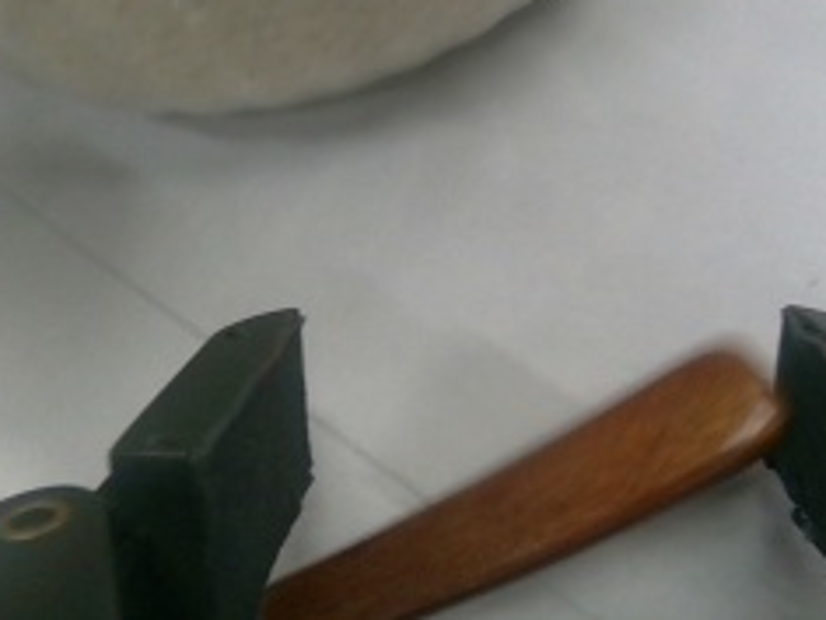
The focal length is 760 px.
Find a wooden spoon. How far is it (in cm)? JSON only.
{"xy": [680, 436], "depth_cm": 9.9}
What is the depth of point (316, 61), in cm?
12.0
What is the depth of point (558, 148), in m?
0.135
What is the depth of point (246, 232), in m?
0.139
